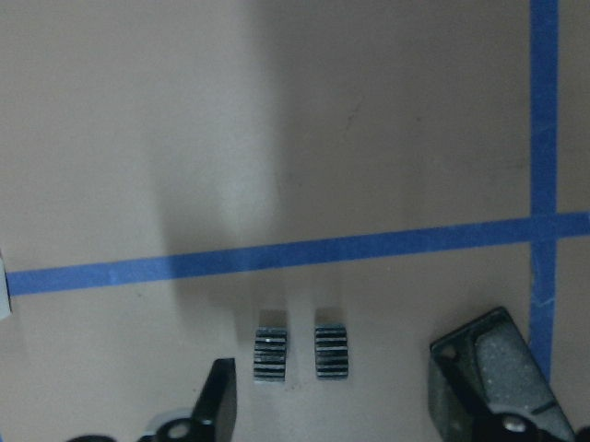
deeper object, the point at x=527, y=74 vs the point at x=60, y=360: the point at x=60, y=360
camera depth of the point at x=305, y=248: 17 centimetres
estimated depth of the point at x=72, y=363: 18 centimetres
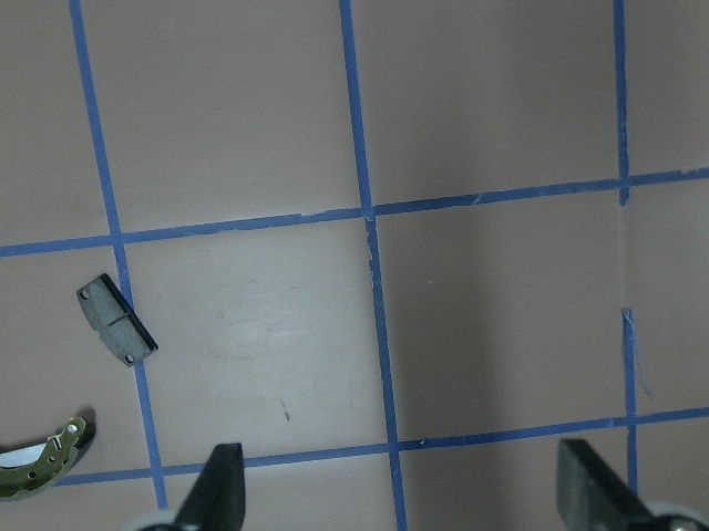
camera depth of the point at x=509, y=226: 49 centimetres
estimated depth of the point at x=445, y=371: 51 centimetres
